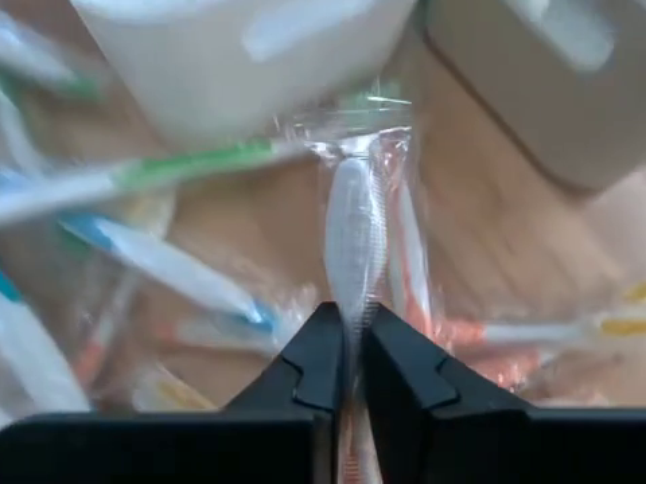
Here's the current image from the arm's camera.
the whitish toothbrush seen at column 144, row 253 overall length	0.08 meters
